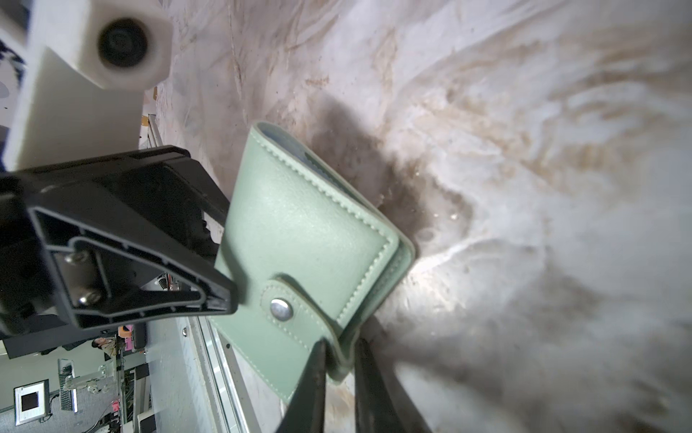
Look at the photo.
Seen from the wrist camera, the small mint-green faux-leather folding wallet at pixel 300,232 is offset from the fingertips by 1.3 cm left.
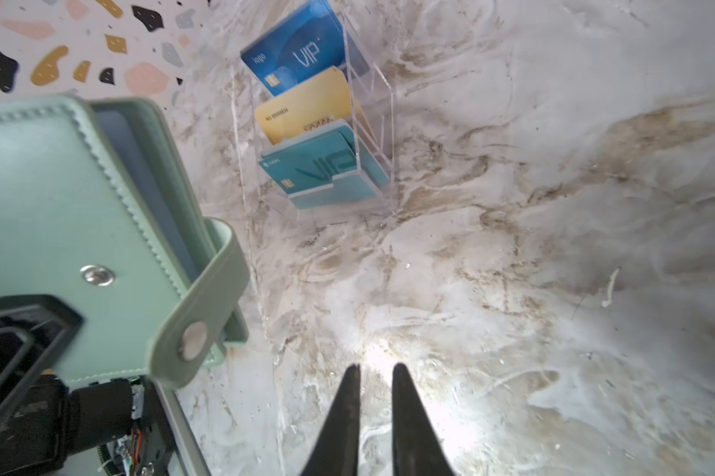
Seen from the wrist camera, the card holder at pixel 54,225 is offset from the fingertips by 9.6 cm left.
